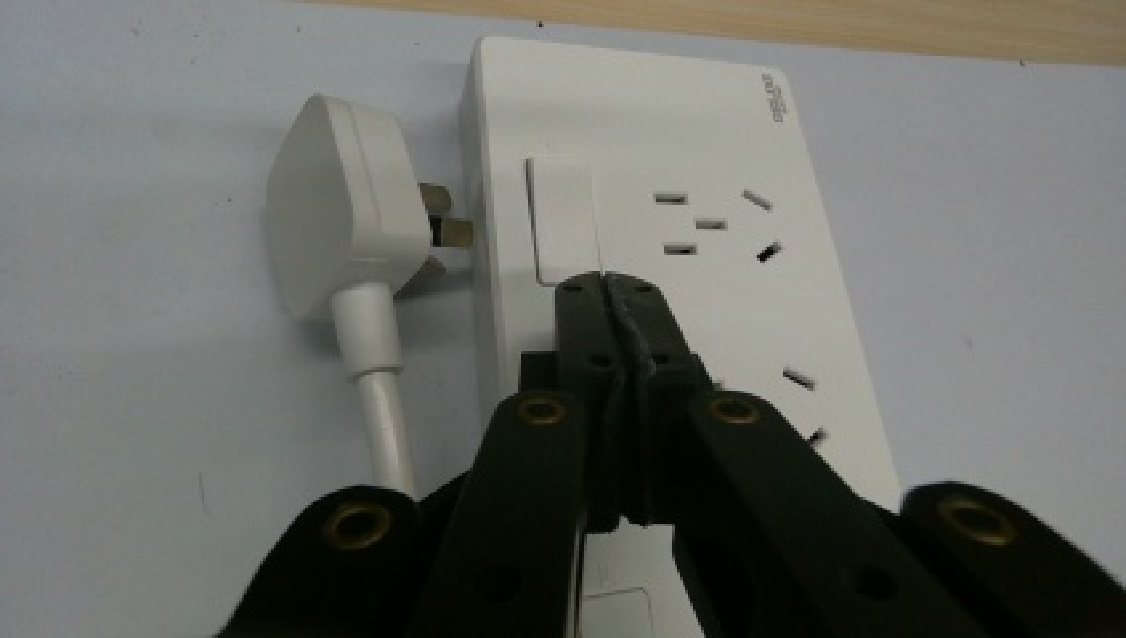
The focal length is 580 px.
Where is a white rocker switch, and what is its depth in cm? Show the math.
Position in the image: (564, 221)
Opposite edges: (531, 222), (592, 216)
Apparent size = √((592 - 531)² + (222 - 216)²) = 61 px
Physical size ≈ 1.4 cm
Distance = focal length · physical size / apparent size = 580 · 1.4 / 61 = 13.3 cm
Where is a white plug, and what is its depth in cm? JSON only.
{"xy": [349, 206], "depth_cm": 10.0}
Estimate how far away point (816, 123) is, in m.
0.19
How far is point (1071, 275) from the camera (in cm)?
20.0
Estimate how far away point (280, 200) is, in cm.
11.9
